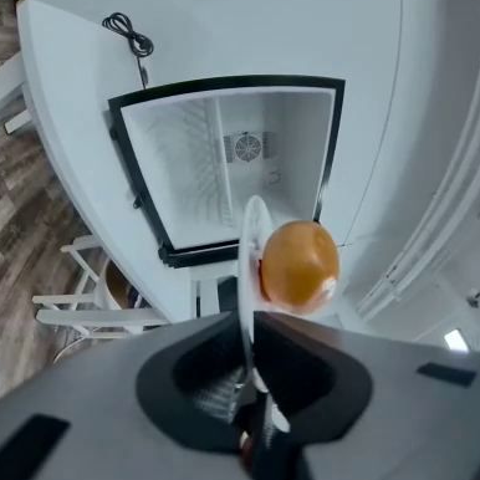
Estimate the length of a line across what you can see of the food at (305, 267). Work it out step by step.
Physical size: about 6.3 cm
Edge pixels: (261, 267), (338, 267)
Size in pixels = 338 - 261 = 77 px
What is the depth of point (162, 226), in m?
0.450
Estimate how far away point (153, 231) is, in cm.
47.8
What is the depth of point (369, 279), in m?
2.709
